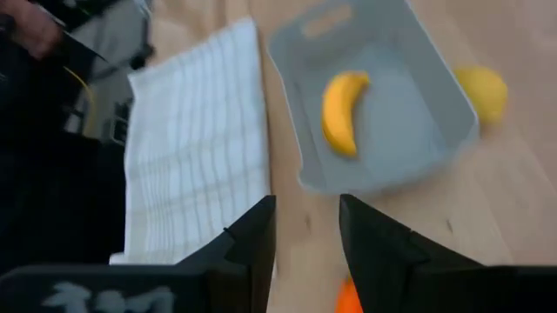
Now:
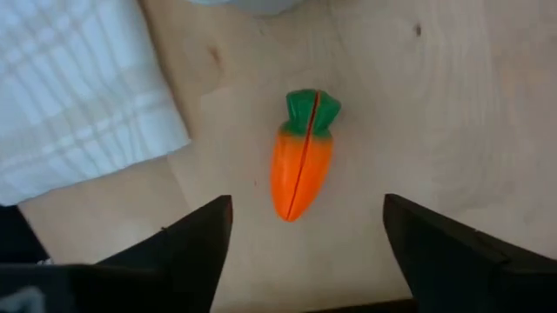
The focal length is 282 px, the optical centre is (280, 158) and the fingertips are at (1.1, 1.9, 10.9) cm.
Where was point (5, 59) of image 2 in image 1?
[182, 203]
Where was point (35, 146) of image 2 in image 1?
[171, 257]
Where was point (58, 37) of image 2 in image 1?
[218, 197]
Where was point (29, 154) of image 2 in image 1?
[164, 261]
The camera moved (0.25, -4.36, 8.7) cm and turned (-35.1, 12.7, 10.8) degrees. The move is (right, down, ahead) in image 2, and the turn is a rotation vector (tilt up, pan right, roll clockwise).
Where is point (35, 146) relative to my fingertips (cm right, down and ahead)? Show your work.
Match in image 1: (171, 257)
Lens distortion: small
With the camera's turn undone = (171, 257) rotated by (35.1, -12.7, -10.8) degrees = (103, 107)
Disparity in x = 103 - 35 = 68 px
Pixels from centre = 103 - 280 = -177 px
Depth = (focal length × move right - pixels from centre × move ahead) / disparity = (282 × 0.25 - (-177) × 8.7) / 68 = (70.5 - (-1539.9)) / 68 = 1610.4 / 68 = 23.7 cm
Right of the camera ≈ -20.9 cm
Down from the camera ≈ -1.0 cm
From the fingertips = (right, down, depth) - fingertips = (-20.9, -1.0, 23.7) - (1.1, 1.9, 10.9) = (-22.0, -2.9, 12.8) cm
Would the fingertips close on that exact spot? no
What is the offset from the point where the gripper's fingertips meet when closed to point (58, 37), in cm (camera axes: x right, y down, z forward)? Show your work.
Match in image 1: (218, 197)
Lens distortion: small
With the camera's turn undone = (218, 197) rotated by (35.1, -12.7, -10.8) degrees = (128, 30)
Disparity in x = 128 - 58 = 70 px
Pixels from centre = 128 - 280 = -152 px
Depth = (focal length × move right - pixels from centre × move ahead) / disparity = (282 × 0.25 - (-152) × 8.7) / 70 = (70.5 - (-1322.4)) / 70 = 1392.9 / 70 = 19.9 cm
Right of the camera ≈ -15.9 cm
Down from the camera ≈ -8.6 cm
From the fingertips = (right, down, depth) - fingertips = (-15.9, -8.6, 19.9) - (1.1, 1.9, 10.9) = (-17.0, -10.5, 9.0) cm
Would the fingertips close on that exact spot? no
